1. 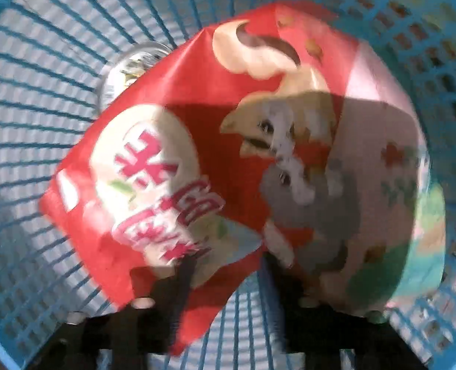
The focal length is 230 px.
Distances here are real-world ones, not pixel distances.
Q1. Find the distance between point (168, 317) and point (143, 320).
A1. The actual distance between point (168, 317) and point (143, 320) is close to 9 mm.

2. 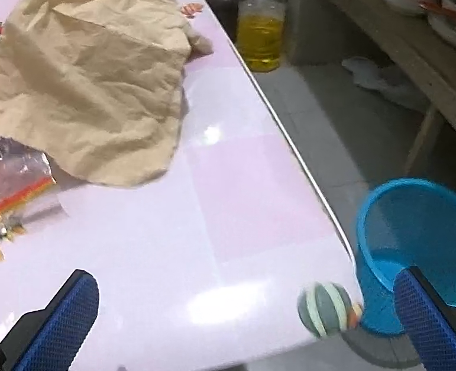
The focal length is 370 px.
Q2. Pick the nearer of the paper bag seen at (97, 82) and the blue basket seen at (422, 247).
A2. Depth-wise, of the paper bag seen at (97, 82) and the blue basket seen at (422, 247), the nearer is the paper bag.

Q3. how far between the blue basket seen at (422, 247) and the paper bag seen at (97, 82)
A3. Measured in 3D, the distance from the blue basket seen at (422, 247) to the paper bag seen at (97, 82) is 670 mm.

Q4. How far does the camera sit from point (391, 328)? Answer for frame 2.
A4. Measured from the camera, point (391, 328) is 579 mm away.

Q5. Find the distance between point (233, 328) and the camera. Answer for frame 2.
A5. From where the picture was taken, point (233, 328) is about 174 mm away.

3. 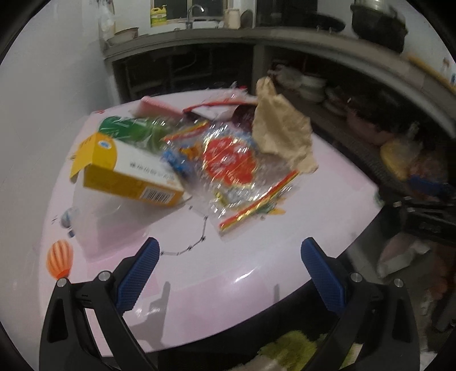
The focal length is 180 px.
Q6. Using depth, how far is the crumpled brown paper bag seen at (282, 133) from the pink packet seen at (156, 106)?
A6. The Euclidean distance from the crumpled brown paper bag seen at (282, 133) to the pink packet seen at (156, 106) measures 195 mm.

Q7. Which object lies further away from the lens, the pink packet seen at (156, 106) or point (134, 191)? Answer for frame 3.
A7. Out of the pink packet seen at (156, 106) and point (134, 191), the one further from the camera is the pink packet seen at (156, 106).

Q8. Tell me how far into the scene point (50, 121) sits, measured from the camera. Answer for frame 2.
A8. By my estimate, point (50, 121) is 222 mm from the camera.

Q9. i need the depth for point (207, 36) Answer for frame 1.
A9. From the lens, point (207, 36) is about 84 mm away.

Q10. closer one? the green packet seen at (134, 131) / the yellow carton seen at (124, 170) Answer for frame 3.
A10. Looking at the green packet seen at (134, 131) and the yellow carton seen at (124, 170), the camera sits closer to the yellow carton.

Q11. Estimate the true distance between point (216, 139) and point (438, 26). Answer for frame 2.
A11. Straight-line distance, point (216, 139) to point (438, 26): 668 mm.

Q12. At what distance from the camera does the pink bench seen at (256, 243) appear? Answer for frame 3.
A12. The distance from the camera to the pink bench seen at (256, 243) is 180 mm.

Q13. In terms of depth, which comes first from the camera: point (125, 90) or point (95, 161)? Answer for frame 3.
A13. Weighing point (125, 90) against point (95, 161) for camera distance, the nearer is point (95, 161).

